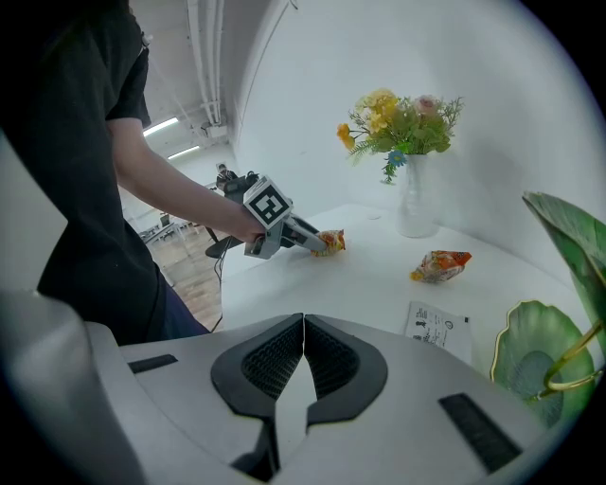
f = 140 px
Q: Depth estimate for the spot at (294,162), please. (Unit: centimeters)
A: Maybe 107.9 cm.
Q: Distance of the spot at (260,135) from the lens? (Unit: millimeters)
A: Roughly 1503 mm.
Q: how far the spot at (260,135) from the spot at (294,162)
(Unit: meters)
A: About 0.921 m apart.
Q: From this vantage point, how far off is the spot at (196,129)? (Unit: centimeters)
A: 277.4 cm.
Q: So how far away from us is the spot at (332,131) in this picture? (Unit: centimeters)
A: 59.4 cm.
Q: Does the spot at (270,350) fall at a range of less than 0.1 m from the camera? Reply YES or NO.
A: YES.
